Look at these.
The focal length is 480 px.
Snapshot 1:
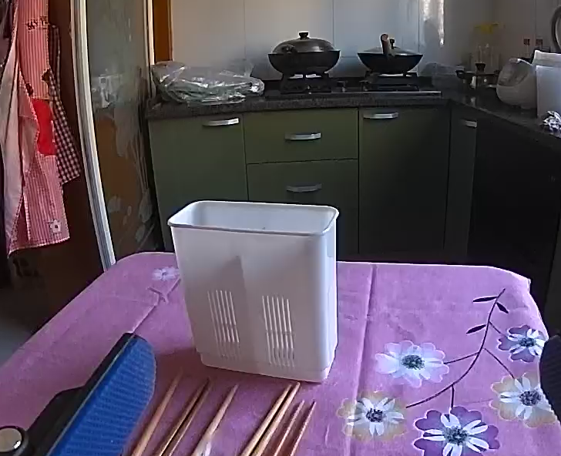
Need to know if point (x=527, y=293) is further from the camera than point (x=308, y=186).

no

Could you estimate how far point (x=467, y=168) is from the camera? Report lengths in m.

Around 1.76 m.

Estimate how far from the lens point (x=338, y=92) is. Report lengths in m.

Maybe 1.97 m.

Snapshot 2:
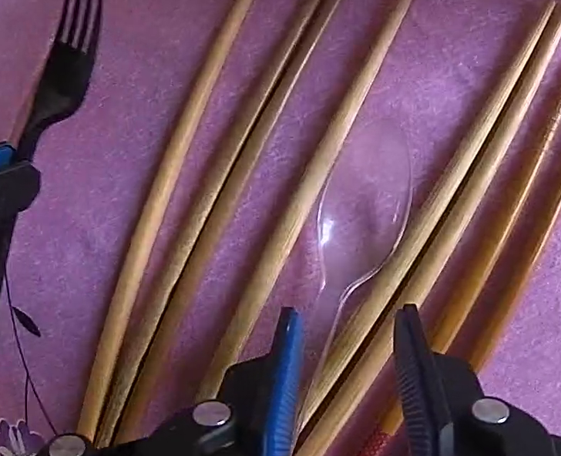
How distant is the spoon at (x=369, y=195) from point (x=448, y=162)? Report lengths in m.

approx 0.03 m

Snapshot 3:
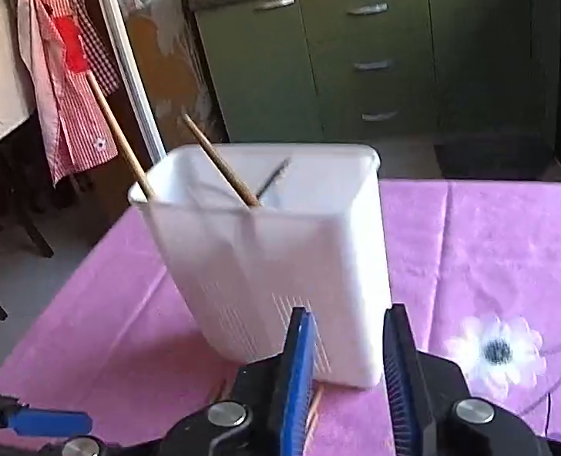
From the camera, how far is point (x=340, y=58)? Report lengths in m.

1.72 m.

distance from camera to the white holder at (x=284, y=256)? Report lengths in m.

About 0.25 m from the camera.

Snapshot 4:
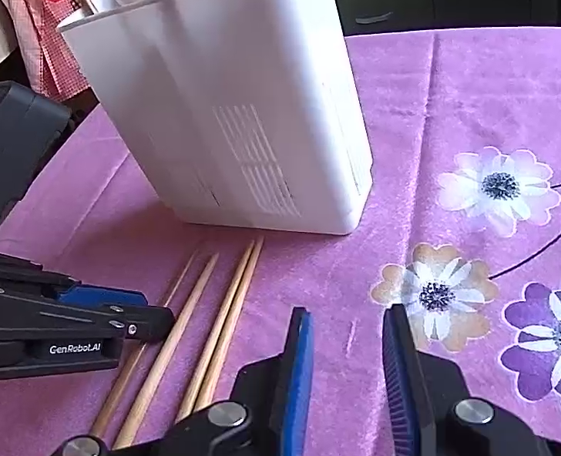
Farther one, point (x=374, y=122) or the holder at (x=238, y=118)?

Probably point (x=374, y=122).

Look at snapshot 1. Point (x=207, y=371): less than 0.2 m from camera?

no

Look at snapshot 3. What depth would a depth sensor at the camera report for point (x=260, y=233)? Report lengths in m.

0.24 m or so.

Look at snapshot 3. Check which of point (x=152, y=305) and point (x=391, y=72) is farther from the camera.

It would be point (x=391, y=72).

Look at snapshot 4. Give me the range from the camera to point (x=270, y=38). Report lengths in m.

Its depth is about 0.18 m.

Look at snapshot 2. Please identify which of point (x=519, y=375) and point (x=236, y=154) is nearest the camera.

It's point (x=519, y=375).

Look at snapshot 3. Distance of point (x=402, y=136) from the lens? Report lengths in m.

Its depth is about 1.90 m.

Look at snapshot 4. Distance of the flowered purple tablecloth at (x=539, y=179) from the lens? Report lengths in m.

Estimated at 0.25 m.

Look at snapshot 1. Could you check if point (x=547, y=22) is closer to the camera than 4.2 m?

yes

